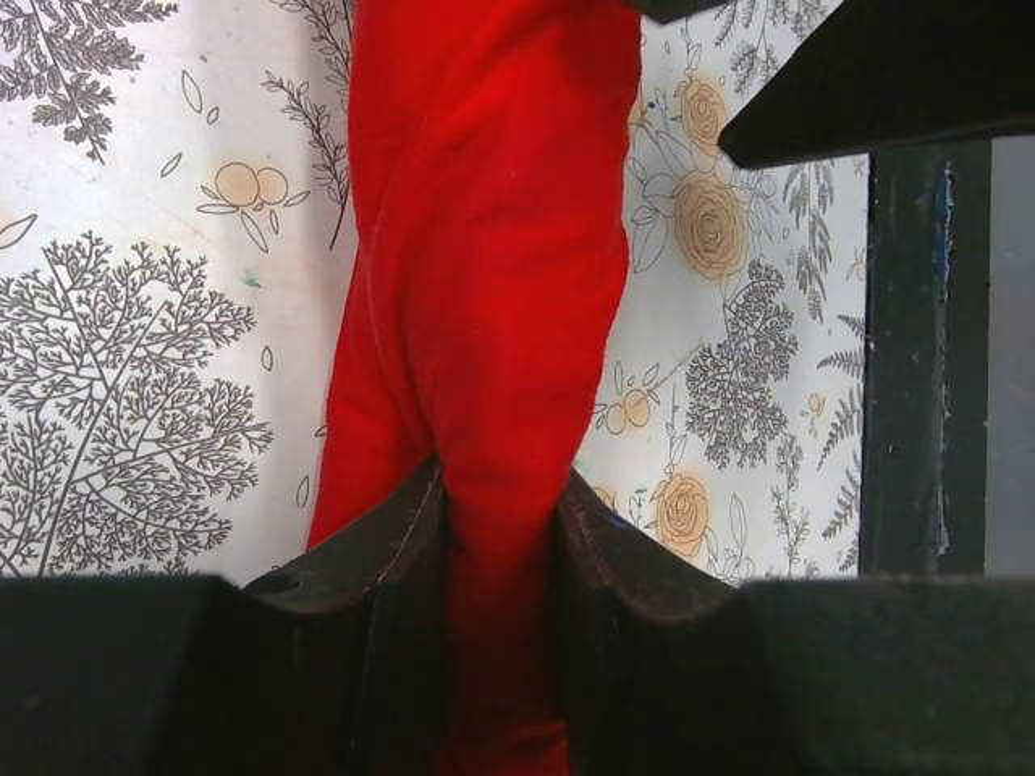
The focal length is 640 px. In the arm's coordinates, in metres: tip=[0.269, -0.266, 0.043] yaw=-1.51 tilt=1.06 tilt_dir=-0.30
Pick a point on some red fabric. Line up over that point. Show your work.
Red fabric: pixel (490, 105)
Going straight down, the gripper lands at: (445, 466)
Offset right in the picture ≈ -0.028 m (measured in the arm's xy plane; from this camera angle, the point appears right of the landing spot)
Offset up in the picture ≈ 0.062 m
Picture right, in the arm's axes = (cos(yaw), sin(yaw)) = (cos(-1.51), sin(-1.51)) = (0.061, -0.998)
Picture up, in the arm's axes = (-sin(yaw), cos(yaw)) = (0.998, 0.061)
Move = offset right * picture right + offset up * picture up = -0.028 * (0.061, -0.998) + 0.062 * (0.998, 0.061) = (0.060, 0.032) m
New position = tip + move = (0.269, -0.266) + (0.060, 0.032) = (0.329, -0.234) m
Length of the move = sqrt(0.060^2 + 0.032^2) = 0.068 m
Already lined up (within 0.02 m)? 0.068 >= 0.02, so no
